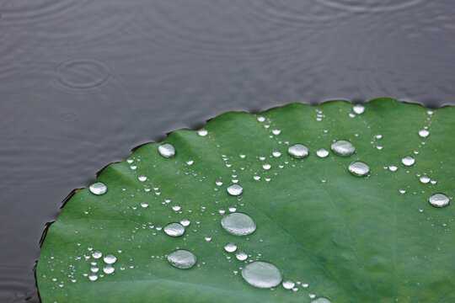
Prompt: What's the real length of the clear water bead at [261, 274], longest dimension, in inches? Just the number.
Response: 0.6

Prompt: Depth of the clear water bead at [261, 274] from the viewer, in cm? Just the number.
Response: 30.0

